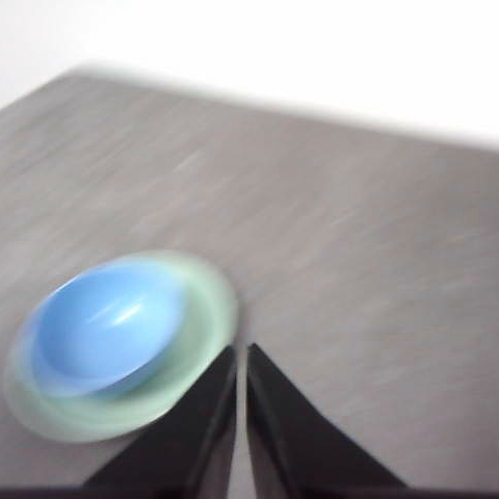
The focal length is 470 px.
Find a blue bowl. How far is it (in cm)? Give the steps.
Location: (102, 332)
Endpoints: (29, 355), (184, 305)
Size in pixels = sqrt((184 - 29)^2 + (355 - 305)^2) = 163 px
Real size: about 15.5 cm
Distance = focal length * real size / size in pixels = 470 * 15.5 / 163 = 44.7 cm
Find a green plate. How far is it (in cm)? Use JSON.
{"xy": [81, 418], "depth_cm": 41.7}
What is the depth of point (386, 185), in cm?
64.0
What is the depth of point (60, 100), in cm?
91.0
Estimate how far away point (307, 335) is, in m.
0.467
